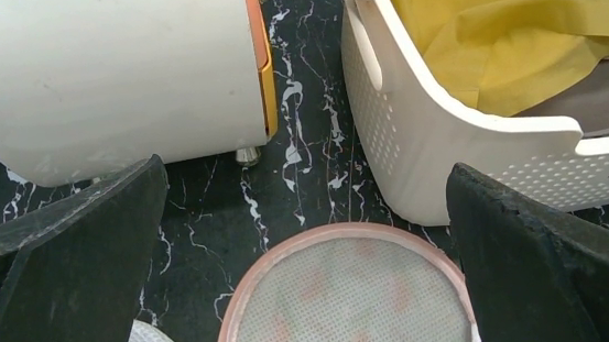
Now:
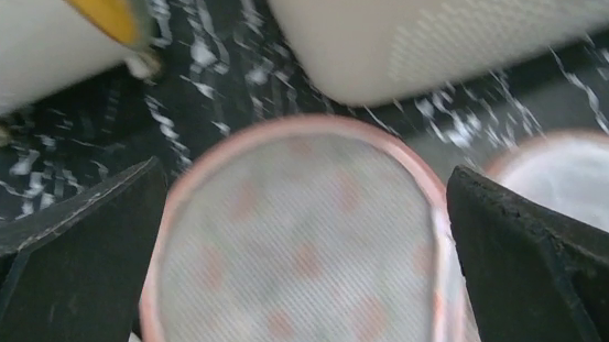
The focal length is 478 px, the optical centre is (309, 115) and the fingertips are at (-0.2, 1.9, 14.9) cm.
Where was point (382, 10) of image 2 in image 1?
[488, 157]
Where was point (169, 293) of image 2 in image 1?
out of view
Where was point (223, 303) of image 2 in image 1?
out of view
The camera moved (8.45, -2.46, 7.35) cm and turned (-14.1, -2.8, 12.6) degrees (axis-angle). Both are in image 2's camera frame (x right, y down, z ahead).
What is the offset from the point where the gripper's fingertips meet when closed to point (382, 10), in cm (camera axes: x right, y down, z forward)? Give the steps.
In image 1: (488, 157)
Lens distortion: small
Corrected for the turn = (488, 157) rotated by (14.1, 2.8, -12.6) degrees = (511, -5)
Parallax in x = 511 - 382 = 129 px
Pixels from centre = 511 - 309 = 202 px
Depth = (focal length * move right - pixels from centre * move ahead) / parallax = (478 * 8.45 - 202 * 7.35) / 129 = (4039.1 - 1484.7) / 129 = 2554.4 / 129 = 19.8 cm
Right of the camera = (x - centre x) * depth / focal length = (382 - 309) * 19.8 / 478 = 3.0 cm
Down from the camera = (y - centre y) * depth / focal length = (10 - 115) * 19.8 / 478 = -4.3 cm
Offset = (right, down, depth) - fingertips = (3.0, -4.3, 19.8) - (-0.2, 1.9, 14.9) = (3.2, -6.2, 4.9) cm
Is that point where the fingertips would close? no
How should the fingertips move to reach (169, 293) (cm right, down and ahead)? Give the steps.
In image 1: out of view, so can't triangulate
Depth by eye ~ 29.9 cm
Right of the camera ~ -8.9 cm
Down from the camera ~ 11.2 cm
Offset = (right, down, depth) - fingertips = (-8.9, 11.2, 29.9) - (-0.2, 1.9, 14.9) = (-8.7, 9.3, 15.0) cm
Is that point where the fingertips would close? no
